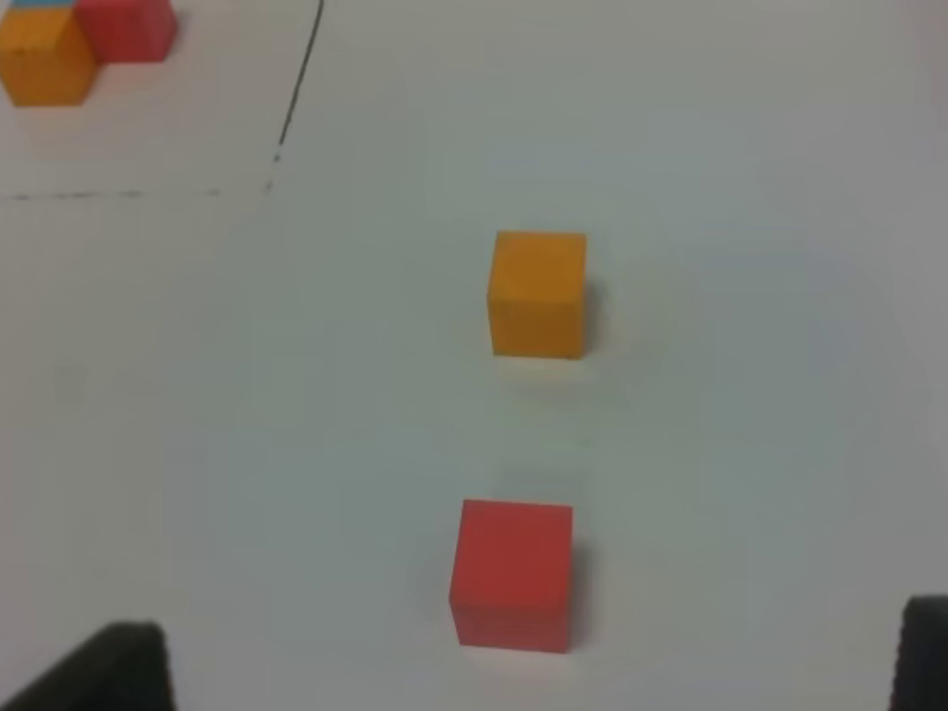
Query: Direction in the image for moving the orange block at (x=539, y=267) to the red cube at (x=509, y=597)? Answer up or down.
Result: down
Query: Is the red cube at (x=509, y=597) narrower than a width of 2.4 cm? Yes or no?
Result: no
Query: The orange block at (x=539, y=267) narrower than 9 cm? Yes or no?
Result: yes
